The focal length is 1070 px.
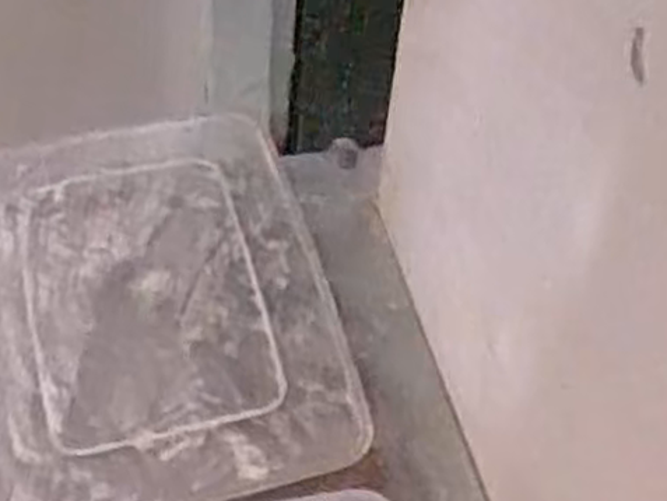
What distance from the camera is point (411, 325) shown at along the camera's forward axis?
0.839 metres

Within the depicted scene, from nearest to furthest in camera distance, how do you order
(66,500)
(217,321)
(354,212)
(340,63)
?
(66,500) < (217,321) < (354,212) < (340,63)

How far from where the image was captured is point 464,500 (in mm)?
761

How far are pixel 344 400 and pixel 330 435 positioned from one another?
0.029 metres

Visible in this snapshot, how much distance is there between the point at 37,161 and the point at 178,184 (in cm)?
12.2

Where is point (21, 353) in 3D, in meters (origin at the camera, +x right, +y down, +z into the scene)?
(-0.233, 0.077, 0.796)

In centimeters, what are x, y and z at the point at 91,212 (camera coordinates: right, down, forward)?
(-20.0, -3.2, 87.7)

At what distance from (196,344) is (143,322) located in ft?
0.144

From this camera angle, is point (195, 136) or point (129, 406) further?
point (195, 136)

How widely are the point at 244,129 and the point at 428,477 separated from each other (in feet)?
1.220

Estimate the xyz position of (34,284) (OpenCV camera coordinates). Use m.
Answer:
(-0.233, 0.027, 0.831)

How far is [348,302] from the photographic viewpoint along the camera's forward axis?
0.858 metres

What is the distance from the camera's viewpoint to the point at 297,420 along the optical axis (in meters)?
0.796

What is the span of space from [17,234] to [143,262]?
4.27 inches

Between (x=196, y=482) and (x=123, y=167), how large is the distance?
0.946 ft

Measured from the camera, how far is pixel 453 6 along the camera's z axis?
727 millimetres

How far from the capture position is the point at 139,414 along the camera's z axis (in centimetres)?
78.1

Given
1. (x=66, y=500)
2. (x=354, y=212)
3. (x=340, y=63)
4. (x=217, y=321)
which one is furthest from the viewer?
(x=340, y=63)

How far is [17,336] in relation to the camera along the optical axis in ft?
2.636

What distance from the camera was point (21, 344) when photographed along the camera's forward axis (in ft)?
2.623

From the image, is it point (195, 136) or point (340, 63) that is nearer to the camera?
point (195, 136)

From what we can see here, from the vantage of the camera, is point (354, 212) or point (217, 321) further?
point (354, 212)

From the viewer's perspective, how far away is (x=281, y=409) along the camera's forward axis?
798 millimetres
